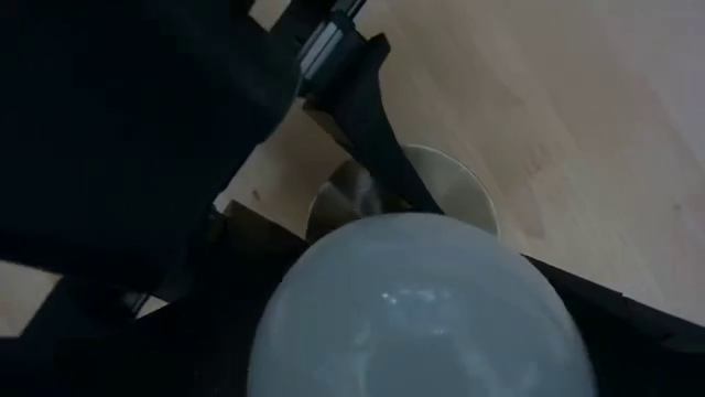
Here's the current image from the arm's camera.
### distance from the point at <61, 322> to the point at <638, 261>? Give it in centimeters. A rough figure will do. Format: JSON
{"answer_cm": 26}

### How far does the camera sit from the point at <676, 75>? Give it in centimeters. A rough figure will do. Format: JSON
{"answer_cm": 18}

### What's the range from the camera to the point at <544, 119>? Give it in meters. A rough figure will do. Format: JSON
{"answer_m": 0.18}

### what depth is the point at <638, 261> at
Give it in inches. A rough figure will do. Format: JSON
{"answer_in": 7}

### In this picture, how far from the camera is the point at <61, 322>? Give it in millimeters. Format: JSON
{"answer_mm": 123}

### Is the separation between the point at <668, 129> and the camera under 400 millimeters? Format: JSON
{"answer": true}

